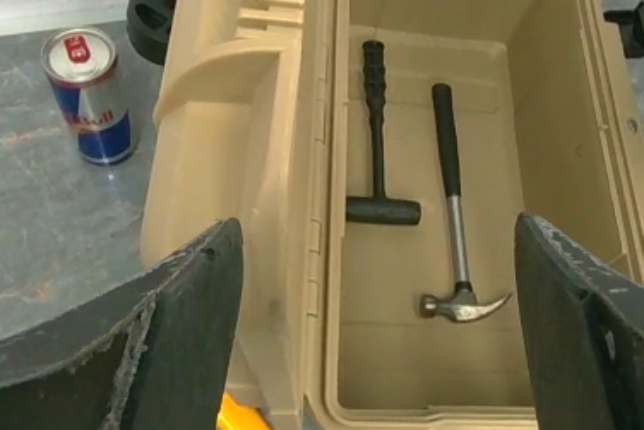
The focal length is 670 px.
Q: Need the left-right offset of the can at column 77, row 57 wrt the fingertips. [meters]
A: 0.225 to the left
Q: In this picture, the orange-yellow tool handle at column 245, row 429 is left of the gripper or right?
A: left
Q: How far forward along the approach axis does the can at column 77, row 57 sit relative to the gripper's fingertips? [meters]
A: 0.290
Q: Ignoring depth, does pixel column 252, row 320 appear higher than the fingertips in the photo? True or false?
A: False
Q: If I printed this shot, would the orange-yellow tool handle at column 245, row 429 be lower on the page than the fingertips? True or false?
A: True
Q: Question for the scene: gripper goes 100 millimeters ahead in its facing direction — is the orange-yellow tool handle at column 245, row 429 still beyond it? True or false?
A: False
